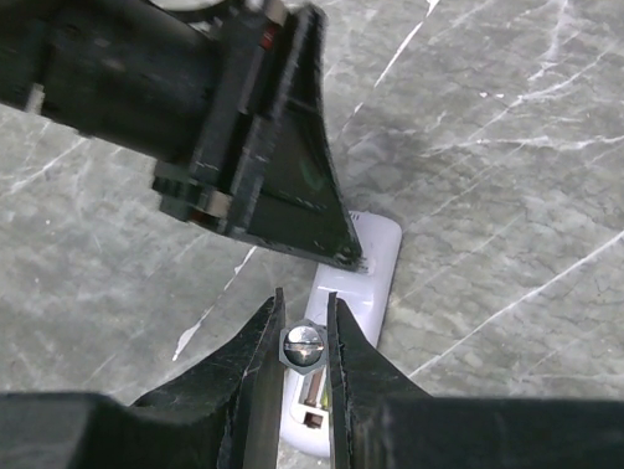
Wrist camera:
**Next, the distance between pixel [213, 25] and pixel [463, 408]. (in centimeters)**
about 20.6 cm

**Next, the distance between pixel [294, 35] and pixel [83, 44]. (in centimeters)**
about 7.7 cm

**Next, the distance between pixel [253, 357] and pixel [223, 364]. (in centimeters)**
about 0.6 cm

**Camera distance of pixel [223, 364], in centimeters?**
about 9.2 cm

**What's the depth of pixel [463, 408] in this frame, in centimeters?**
about 3.4 cm

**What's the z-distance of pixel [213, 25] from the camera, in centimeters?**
about 20.6 cm

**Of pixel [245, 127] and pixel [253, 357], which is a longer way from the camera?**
pixel [245, 127]

